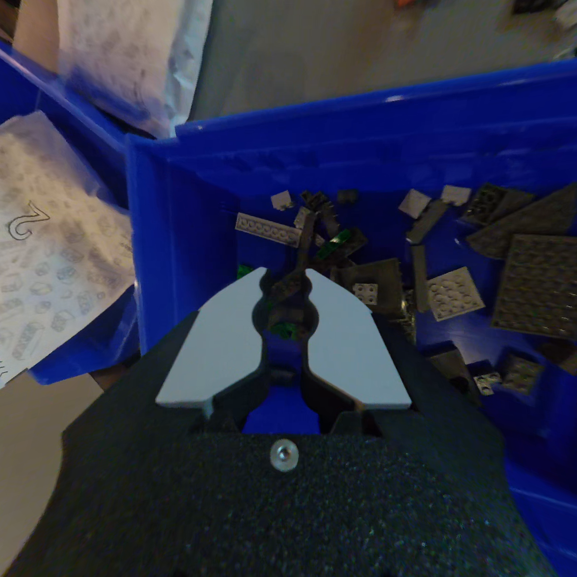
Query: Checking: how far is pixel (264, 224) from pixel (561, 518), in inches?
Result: around 10.7 in
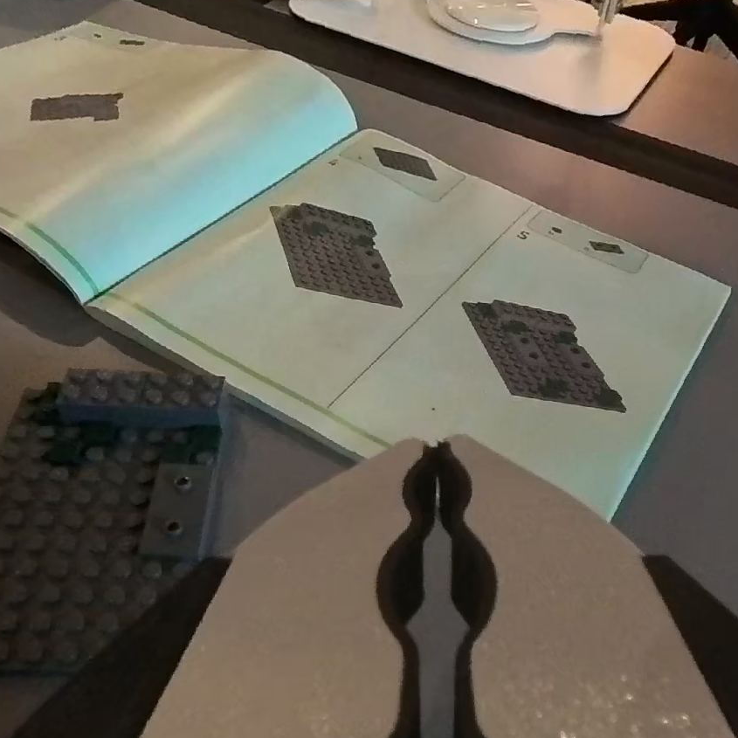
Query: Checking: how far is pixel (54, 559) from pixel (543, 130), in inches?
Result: around 13.1 in
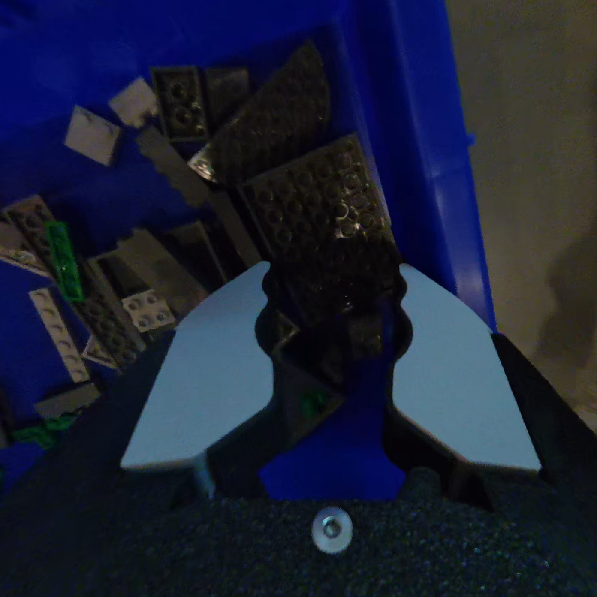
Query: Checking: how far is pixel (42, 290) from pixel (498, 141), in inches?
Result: around 8.3 in
